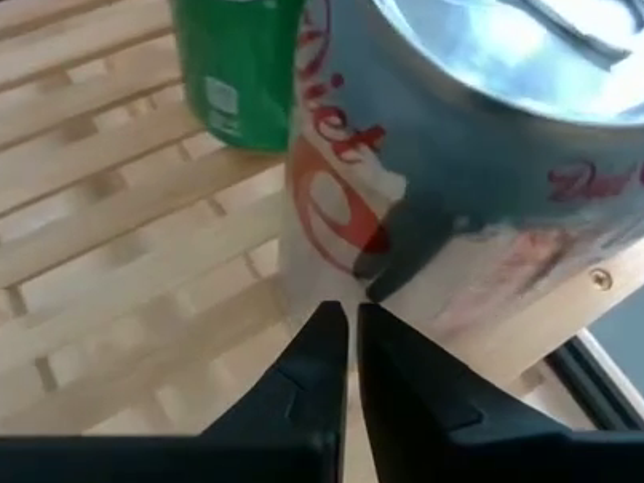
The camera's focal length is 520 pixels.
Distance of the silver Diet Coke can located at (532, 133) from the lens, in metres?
That's 0.071 metres.
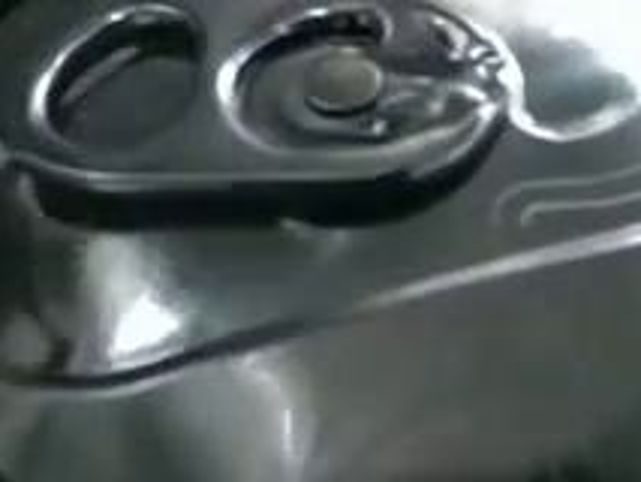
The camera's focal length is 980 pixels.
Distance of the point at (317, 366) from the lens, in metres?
That's 0.069 metres.
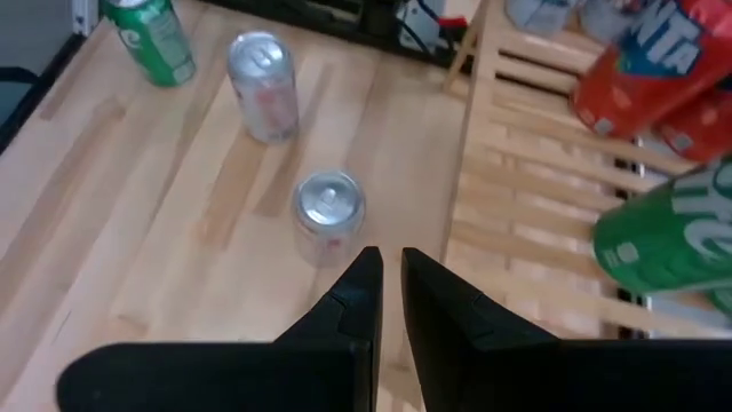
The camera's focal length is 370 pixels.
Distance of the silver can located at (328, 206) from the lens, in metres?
That's 0.306 metres.
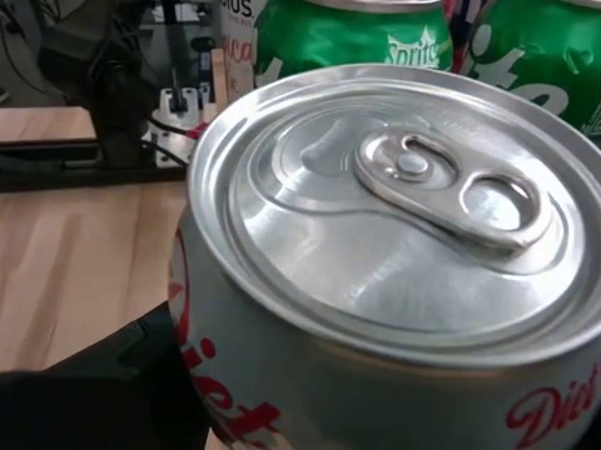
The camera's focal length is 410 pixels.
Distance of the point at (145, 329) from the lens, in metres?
That's 0.074 metres.
